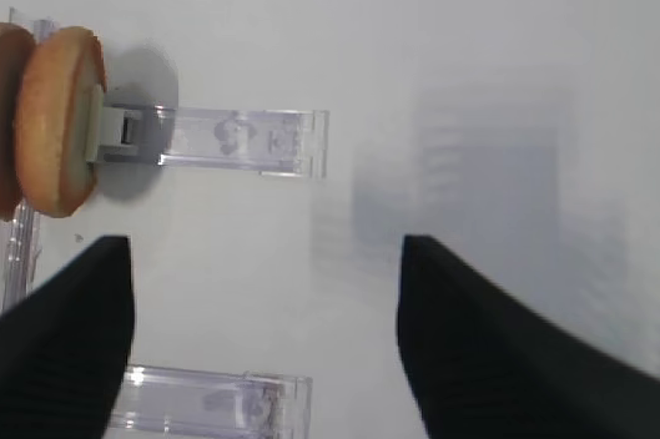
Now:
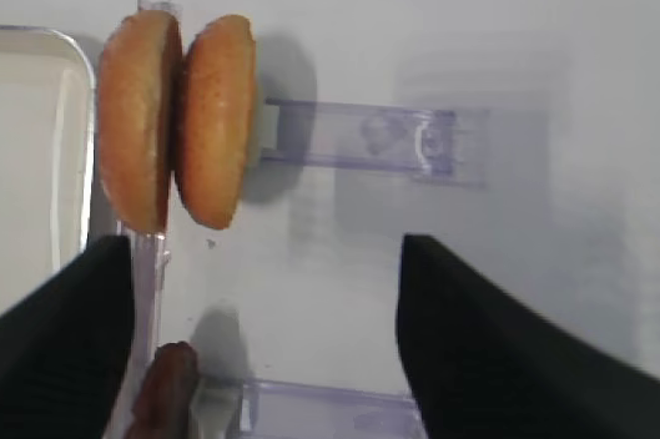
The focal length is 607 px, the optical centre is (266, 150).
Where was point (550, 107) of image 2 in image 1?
[381, 111]
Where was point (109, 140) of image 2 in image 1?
out of view
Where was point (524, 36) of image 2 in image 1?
[358, 48]
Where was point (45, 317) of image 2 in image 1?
on the gripper
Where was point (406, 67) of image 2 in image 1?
[255, 76]
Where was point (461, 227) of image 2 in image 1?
[303, 219]
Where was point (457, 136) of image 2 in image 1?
[300, 137]
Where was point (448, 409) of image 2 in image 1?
on the gripper
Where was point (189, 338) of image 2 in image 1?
hidden
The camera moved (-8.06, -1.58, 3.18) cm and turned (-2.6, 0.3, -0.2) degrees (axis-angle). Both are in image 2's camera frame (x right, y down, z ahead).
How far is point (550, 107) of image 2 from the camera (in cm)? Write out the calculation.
In image 1: (381, 111)
Lens distortion: small
Without the rotation = (381, 111) rotated by (2.6, -0.3, 0.2) degrees = (378, 84)
Parallax in x = 378 − 550 = -172 px
Pixels from centre = 378 − 266 = 112 px
Depth = (focal length × move right − pixels from centre × move ahead) ÷ parallax = (607 × (-8.06) − 112 × 3.18) ÷ (-172) = (-4892.42 − 356.16) ÷ (-172) = -5248.58 ÷ (-172) = 30.5 cm
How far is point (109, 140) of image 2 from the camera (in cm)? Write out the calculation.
In image 1: out of view, so can't triangulate
Depth by eye ≈ 22.2 cm
